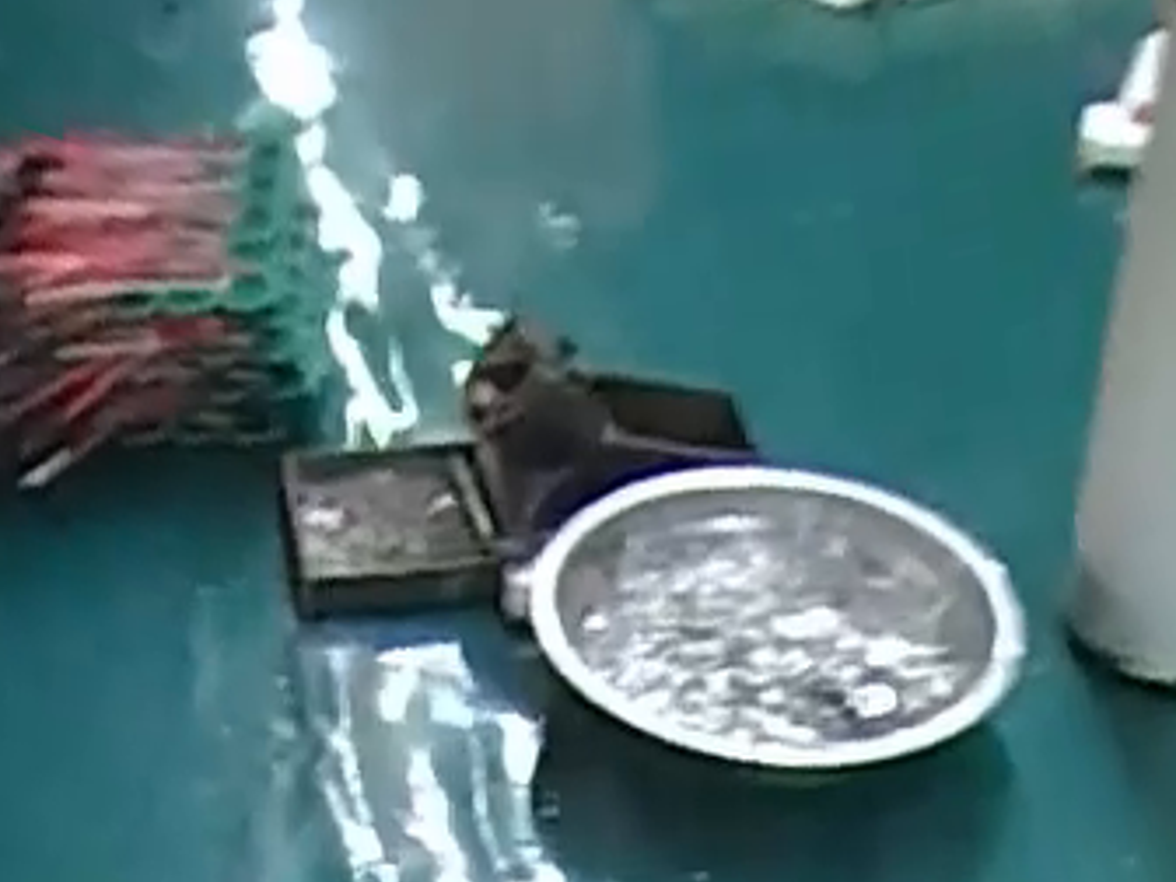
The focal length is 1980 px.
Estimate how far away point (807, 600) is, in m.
0.526
